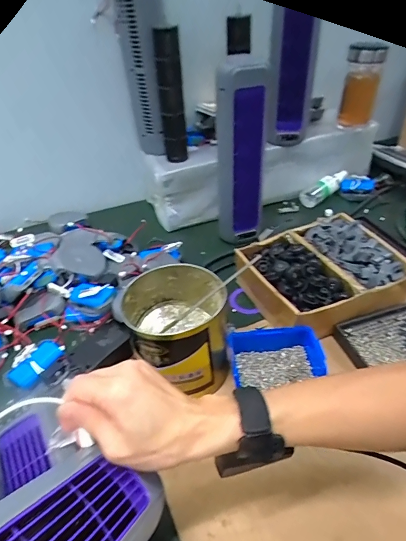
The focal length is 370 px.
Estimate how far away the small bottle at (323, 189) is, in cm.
87.4
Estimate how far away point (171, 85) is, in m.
0.659
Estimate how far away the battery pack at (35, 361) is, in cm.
49.8
